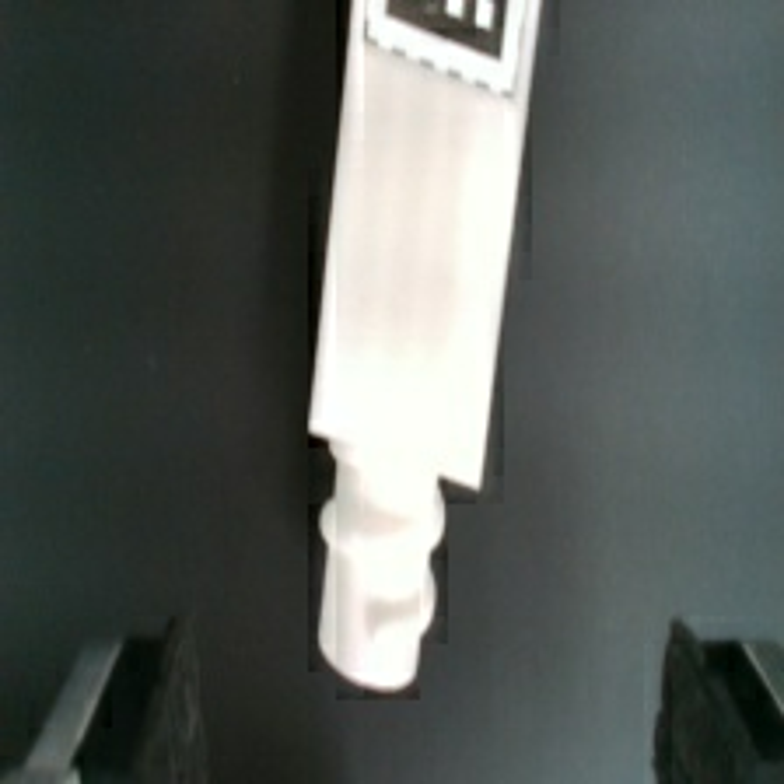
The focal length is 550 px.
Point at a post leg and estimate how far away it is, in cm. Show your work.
Position in the image: (421, 281)
Opposite edges: (319, 330), (493, 350)
Size in the image = sqrt((493 - 319)^2 + (350 - 330)^2) = 175 px
Real size: about 3.1 cm
Depth = focal length * real size / size in the image = 550 * 3.1 / 175 = 9.7 cm
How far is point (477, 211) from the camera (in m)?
0.097
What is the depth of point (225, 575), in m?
0.127
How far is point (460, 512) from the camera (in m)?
0.129
